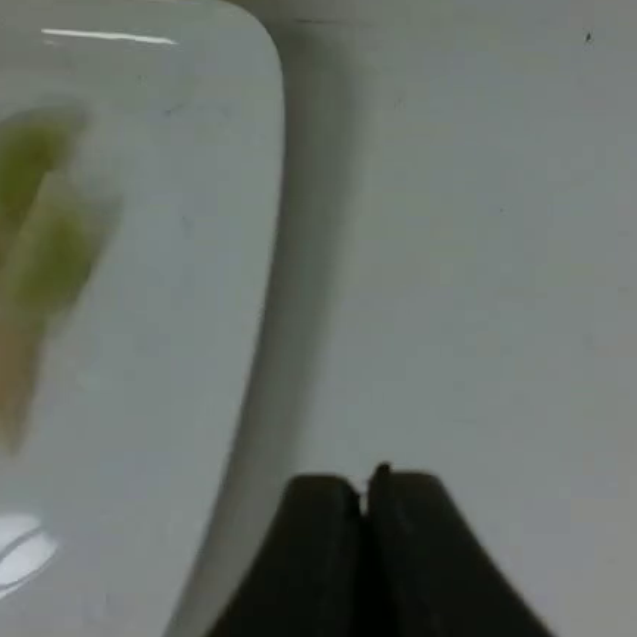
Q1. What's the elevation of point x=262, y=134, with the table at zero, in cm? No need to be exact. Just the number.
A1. 2

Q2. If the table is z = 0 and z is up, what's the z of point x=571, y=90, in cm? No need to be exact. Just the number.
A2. 0

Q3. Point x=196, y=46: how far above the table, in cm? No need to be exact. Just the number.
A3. 2

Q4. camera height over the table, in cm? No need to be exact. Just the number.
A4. 36

